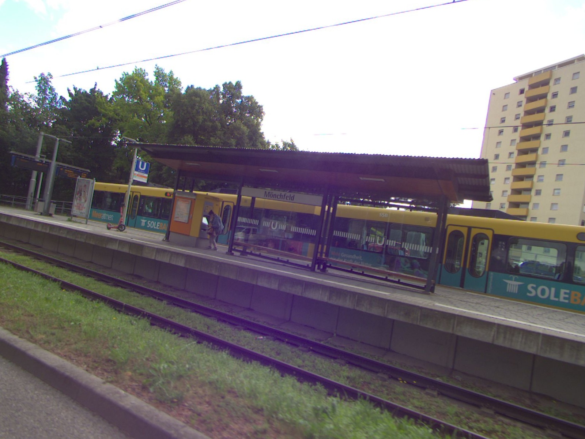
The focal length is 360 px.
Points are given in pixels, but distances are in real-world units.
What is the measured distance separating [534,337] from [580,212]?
77.7 meters

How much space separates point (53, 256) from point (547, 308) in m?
16.0

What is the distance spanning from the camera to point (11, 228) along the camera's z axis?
53.4ft

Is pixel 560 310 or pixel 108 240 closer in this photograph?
pixel 560 310

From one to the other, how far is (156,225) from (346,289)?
15757 mm

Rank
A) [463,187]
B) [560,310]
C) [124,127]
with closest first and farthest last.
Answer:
[463,187]
[560,310]
[124,127]

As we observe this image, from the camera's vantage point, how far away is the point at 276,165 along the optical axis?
10.5m

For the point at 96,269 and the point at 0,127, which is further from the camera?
the point at 0,127

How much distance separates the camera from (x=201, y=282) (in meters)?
10.1

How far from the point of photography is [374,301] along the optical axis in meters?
6.91

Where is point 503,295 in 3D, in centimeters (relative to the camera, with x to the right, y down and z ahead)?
(670, 231, 1148)

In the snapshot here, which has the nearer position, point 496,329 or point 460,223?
point 496,329

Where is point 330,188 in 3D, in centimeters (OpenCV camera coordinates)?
(115, -90, 1095)

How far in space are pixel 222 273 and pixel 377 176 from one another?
4.46 meters

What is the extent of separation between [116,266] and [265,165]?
6.18 metres

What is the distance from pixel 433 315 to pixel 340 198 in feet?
18.6

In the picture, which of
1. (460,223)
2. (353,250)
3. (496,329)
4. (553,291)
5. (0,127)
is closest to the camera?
(496,329)

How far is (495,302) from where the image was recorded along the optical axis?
950 cm

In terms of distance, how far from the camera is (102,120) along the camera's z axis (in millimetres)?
38765

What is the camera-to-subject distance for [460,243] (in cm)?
1222

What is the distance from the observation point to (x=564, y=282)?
10.7m

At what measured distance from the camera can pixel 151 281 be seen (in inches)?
432

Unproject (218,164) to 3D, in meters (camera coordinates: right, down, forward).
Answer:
(-2.45, -1.72, 11.87)
